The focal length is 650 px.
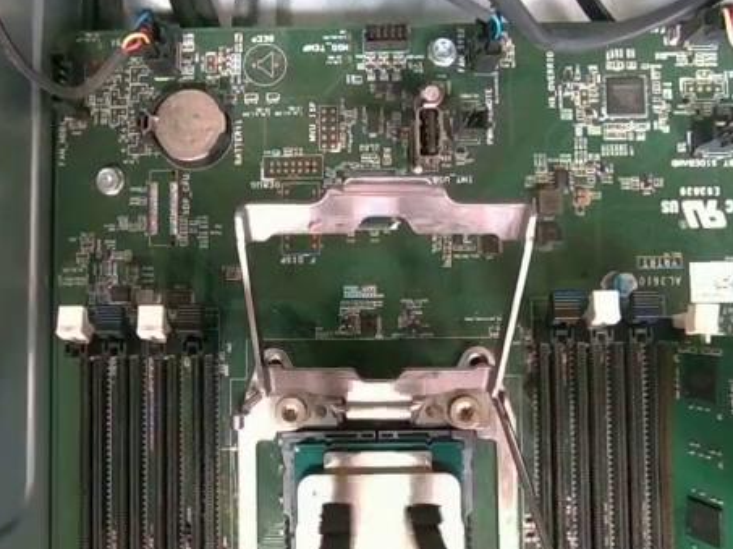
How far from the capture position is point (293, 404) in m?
0.169

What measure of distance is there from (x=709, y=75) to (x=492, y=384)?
4.25 inches

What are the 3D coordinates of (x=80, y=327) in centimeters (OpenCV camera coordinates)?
(-7.2, 1.3, 15.8)

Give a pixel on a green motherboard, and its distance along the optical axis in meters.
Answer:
(152, 258), 0.178 meters

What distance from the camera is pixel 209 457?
0.173m

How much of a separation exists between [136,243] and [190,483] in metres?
0.068

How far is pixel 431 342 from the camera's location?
178mm

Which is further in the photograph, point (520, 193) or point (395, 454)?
point (520, 193)

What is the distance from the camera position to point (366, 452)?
161 mm

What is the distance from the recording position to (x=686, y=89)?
185mm

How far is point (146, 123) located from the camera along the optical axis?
173mm

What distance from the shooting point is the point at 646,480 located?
0.173m

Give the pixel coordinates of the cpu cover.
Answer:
(314, 216)

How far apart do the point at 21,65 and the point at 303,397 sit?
109 mm

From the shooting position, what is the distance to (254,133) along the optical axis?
181 millimetres

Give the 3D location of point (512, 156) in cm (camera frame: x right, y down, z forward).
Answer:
(4.1, -3.3, 18.2)

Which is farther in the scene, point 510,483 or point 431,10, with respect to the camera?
point 431,10

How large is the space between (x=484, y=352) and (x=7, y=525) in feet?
0.428
